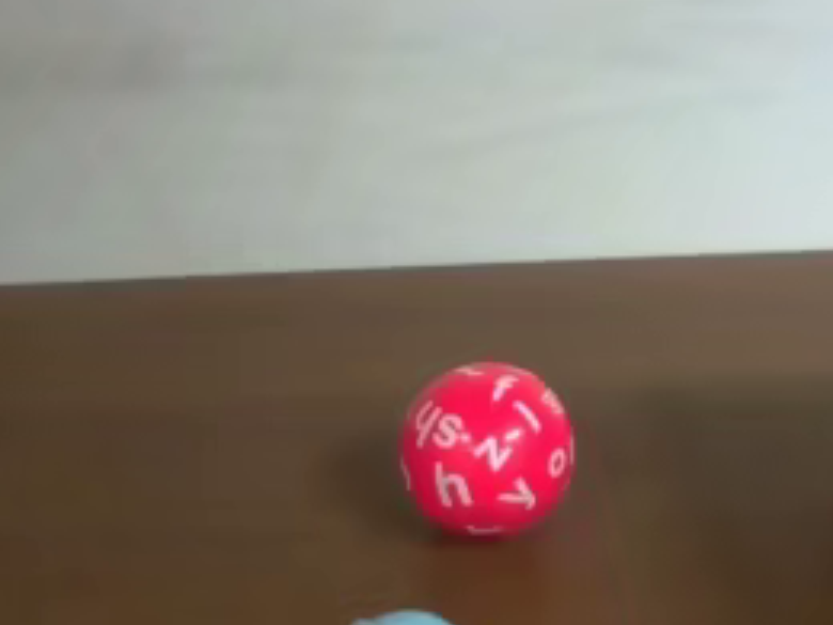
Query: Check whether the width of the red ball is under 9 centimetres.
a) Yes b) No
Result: a
